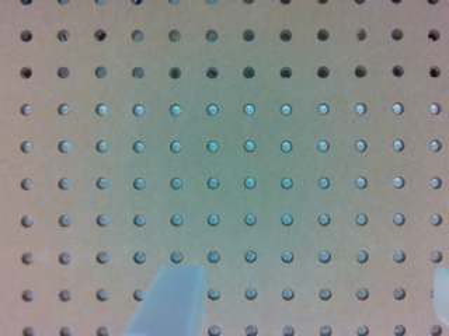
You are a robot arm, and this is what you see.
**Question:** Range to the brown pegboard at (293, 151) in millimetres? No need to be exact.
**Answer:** 292mm

